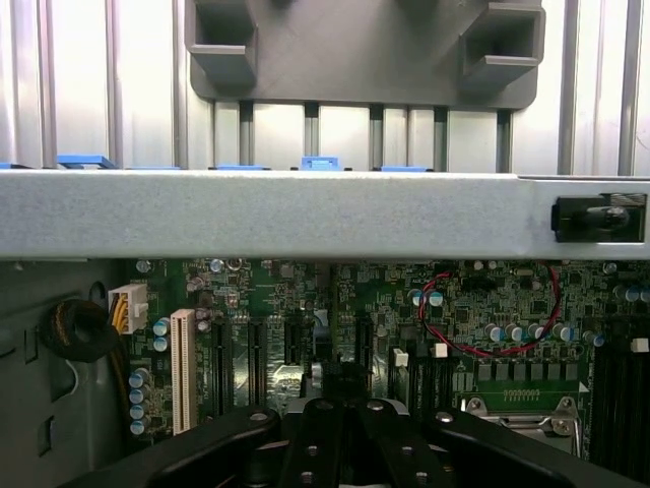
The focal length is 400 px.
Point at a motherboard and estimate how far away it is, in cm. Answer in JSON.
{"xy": [267, 320], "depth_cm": 23.0}
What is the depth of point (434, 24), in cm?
23.6
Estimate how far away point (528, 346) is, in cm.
23.0
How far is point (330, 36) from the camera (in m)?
0.235
